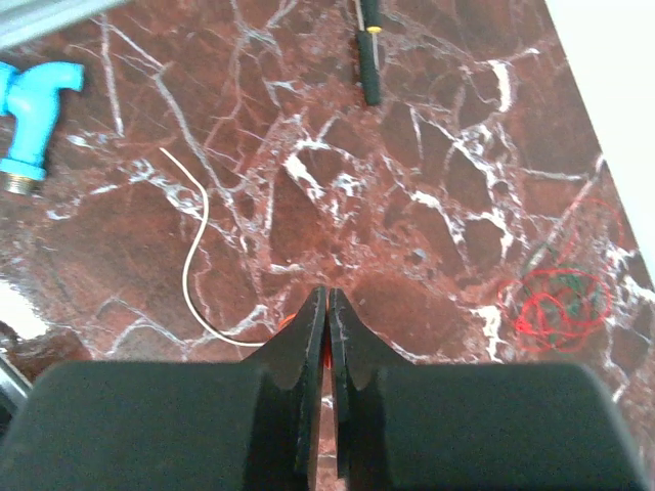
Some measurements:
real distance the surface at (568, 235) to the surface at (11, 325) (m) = 0.628
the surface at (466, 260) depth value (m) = 0.479
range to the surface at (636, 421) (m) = 0.618
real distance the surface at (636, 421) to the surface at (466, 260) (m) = 0.428
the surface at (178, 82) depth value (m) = 0.351
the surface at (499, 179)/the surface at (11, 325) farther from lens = surface at (499, 179)
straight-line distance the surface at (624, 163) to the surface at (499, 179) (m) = 0.237
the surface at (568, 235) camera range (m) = 0.544
